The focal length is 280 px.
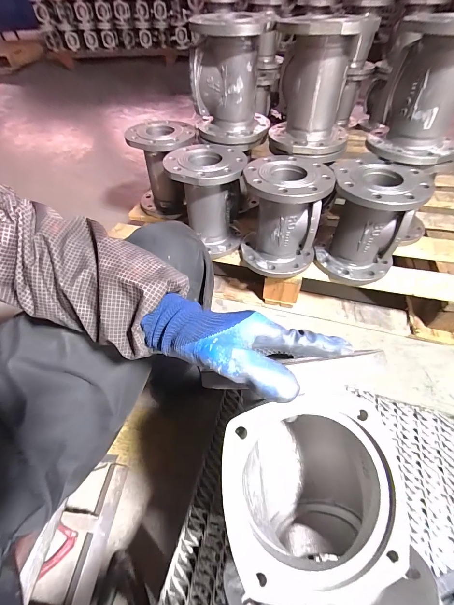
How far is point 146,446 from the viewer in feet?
2.068

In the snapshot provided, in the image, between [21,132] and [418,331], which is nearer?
[418,331]

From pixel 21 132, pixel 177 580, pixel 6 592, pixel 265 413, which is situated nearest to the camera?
pixel 265 413

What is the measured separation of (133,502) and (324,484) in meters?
0.420

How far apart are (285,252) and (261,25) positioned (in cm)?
45.6

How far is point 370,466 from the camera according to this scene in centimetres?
27.1

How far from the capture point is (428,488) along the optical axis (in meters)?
0.402

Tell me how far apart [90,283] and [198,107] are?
0.662 m

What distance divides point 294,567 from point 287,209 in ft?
1.903

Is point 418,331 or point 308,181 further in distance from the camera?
point 418,331

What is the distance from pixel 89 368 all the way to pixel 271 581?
0.873 ft

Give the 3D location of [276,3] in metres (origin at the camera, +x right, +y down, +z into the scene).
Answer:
(0.187, -1.119, 1.038)

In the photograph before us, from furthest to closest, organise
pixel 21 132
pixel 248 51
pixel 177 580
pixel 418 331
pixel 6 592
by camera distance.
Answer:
pixel 21 132 → pixel 418 331 → pixel 248 51 → pixel 177 580 → pixel 6 592

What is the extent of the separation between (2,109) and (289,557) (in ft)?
9.752

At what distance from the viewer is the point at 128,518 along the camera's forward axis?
1.776ft

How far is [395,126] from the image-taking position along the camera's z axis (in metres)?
0.615

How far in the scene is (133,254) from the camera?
27.1cm

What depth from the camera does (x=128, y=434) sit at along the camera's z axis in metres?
0.637

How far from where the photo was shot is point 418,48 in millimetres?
538

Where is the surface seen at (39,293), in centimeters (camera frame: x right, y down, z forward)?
(-17.7, -0.9, 26.3)

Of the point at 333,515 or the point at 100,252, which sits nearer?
the point at 100,252

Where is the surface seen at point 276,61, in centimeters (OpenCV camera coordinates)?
(21.4, -104.3, 119.9)

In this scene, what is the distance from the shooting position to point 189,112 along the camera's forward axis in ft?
6.555
